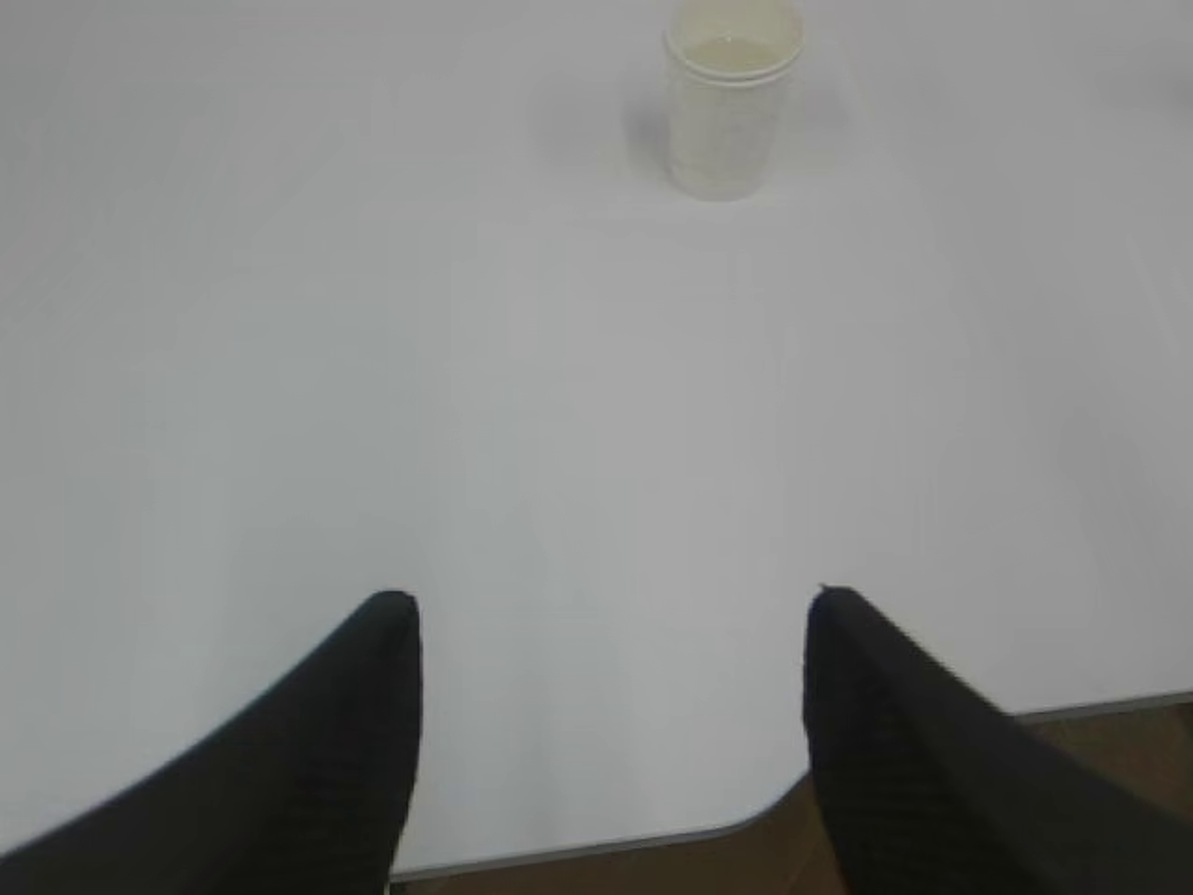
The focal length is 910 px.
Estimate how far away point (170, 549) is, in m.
0.339
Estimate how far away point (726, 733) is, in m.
0.300
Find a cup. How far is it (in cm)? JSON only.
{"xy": [731, 103], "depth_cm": 39.2}
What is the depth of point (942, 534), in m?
0.341
